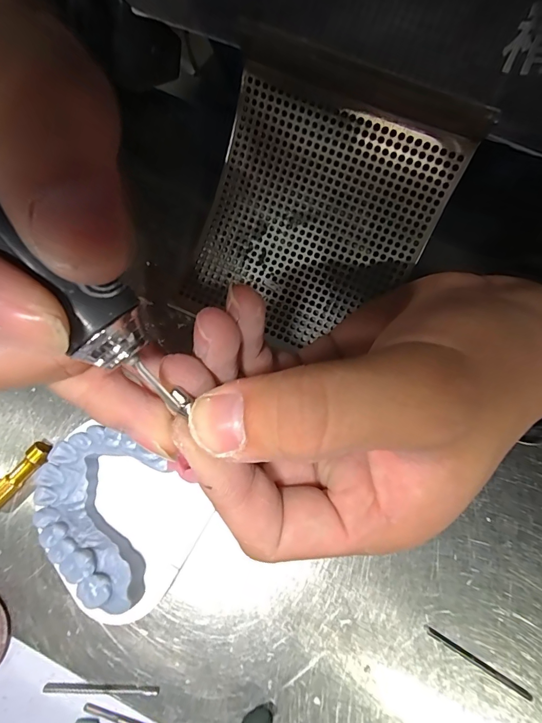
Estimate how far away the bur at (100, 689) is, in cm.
14.8
